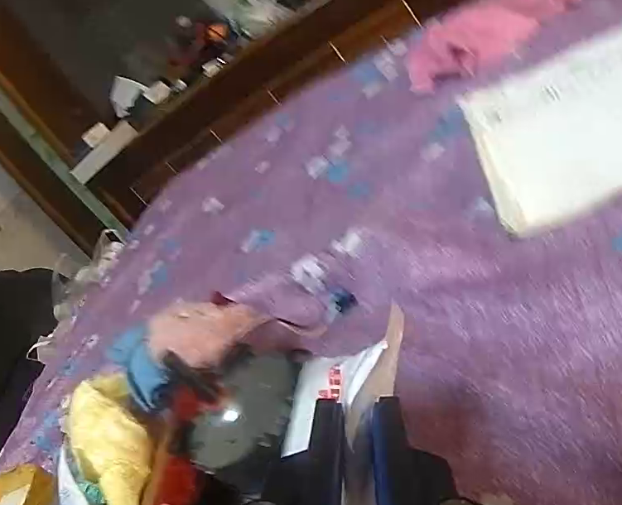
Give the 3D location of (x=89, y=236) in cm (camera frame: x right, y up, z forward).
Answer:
(-80.3, 6.5, 171.7)

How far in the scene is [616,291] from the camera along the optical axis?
174mm

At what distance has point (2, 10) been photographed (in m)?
1.369

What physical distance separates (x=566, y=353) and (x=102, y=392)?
0.266 meters

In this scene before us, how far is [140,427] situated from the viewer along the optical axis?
26.1 centimetres

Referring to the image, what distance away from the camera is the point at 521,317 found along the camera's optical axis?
19.8 centimetres

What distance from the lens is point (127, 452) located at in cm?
24.7

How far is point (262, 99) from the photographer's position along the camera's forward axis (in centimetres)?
124.4

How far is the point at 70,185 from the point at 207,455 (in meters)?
1.779

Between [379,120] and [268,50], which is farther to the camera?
[268,50]

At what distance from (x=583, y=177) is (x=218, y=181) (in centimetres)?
52.0

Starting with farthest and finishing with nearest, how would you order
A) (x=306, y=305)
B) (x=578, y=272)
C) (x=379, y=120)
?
(x=379, y=120) > (x=306, y=305) > (x=578, y=272)

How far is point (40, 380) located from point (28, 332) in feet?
3.071

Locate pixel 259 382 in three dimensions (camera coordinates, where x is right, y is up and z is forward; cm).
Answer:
(-2.0, -5.0, 19.3)

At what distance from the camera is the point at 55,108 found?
1.481m

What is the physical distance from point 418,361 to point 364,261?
0.246 feet

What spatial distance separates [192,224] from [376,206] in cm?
32.4

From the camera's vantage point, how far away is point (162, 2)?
4.342 ft

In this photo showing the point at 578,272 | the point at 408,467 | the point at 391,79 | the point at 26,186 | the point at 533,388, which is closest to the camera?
the point at 408,467

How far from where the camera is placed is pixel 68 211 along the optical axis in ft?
5.534

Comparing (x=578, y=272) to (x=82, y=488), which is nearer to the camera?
(x=578, y=272)

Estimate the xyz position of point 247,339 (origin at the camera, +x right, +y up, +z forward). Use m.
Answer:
(-0.029, -0.039, 0.225)

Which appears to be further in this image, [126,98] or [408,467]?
[126,98]
